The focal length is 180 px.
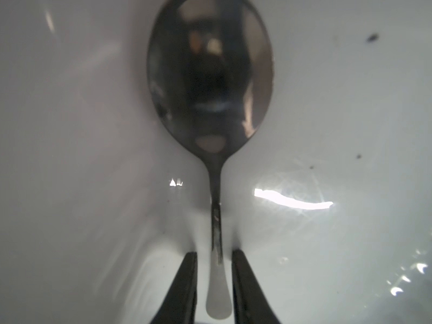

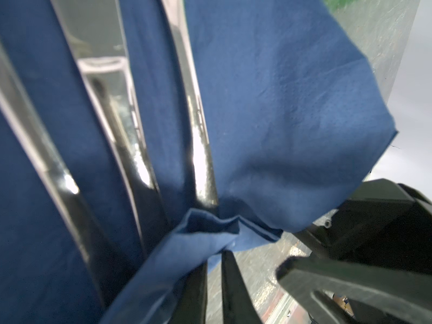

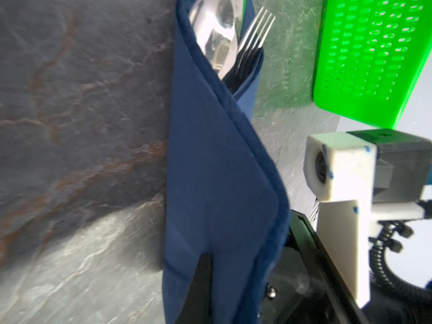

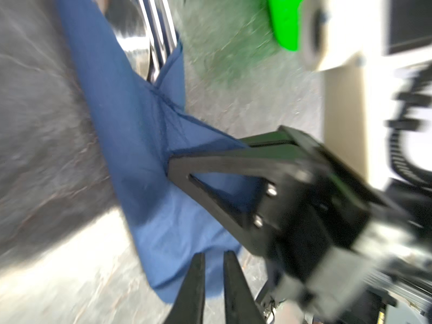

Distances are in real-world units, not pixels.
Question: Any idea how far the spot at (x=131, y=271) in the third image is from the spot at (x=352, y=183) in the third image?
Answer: 13.6 cm.

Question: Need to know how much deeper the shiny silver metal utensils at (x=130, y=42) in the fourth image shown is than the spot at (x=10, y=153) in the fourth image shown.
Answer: 2.5 cm.

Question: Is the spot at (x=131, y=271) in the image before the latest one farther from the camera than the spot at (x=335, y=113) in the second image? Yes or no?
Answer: Yes.

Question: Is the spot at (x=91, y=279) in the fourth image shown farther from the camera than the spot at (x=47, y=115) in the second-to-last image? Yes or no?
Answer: Yes.

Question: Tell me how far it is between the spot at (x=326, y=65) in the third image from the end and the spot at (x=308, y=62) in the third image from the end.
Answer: 0.7 cm.

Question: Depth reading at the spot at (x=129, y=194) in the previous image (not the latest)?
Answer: 10.0 cm.

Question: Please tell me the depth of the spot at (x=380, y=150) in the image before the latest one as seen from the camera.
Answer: 8.5 cm.

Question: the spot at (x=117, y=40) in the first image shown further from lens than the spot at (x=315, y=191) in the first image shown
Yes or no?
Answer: No.

